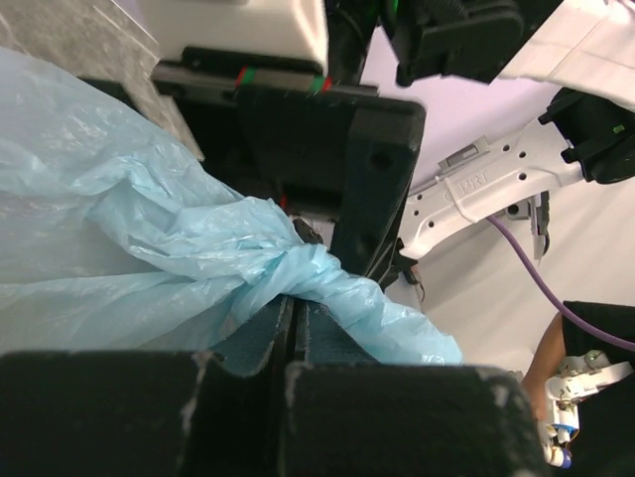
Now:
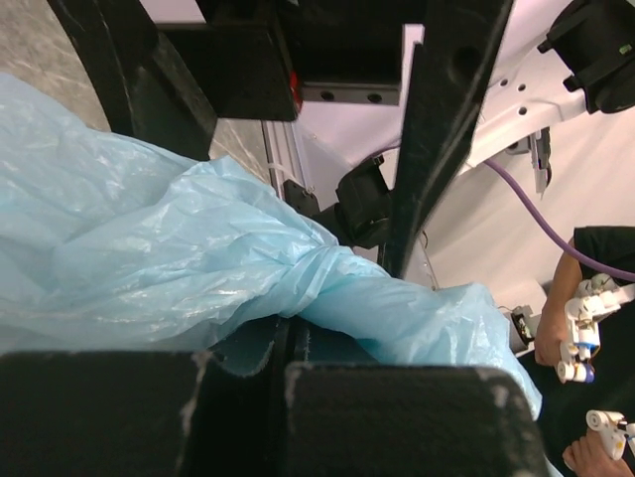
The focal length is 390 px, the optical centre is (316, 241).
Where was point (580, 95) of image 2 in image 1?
[577, 167]
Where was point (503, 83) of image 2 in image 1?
[505, 149]
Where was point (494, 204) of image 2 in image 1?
[493, 264]
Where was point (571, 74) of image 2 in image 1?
[569, 146]
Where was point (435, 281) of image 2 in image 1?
hidden
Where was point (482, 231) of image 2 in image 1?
[480, 291]
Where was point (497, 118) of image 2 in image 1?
[498, 181]
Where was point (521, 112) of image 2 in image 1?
[521, 177]
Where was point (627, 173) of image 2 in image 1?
[623, 248]
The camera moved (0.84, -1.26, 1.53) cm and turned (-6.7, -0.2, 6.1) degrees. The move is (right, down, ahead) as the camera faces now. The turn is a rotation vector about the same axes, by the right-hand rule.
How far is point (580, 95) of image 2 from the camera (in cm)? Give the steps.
Same point in image 1: (577, 167)
Lens distortion: small
With the camera's turn undone = (577, 167) rotated by (6.7, 0.2, -6.1) degrees = (576, 89)
Shift in y = 89 - 95 = -6 px, too small to triangulate
Depth by eye ≈ 33.6 cm
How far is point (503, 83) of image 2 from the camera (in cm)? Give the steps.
Same point in image 1: (505, 149)
Lens distortion: small
With the camera's turn undone = (505, 149) rotated by (6.7, 0.2, -6.1) degrees = (500, 78)
Shift in y = 78 - 83 = -5 px, too small to triangulate
Depth by eye ≈ 38.6 cm
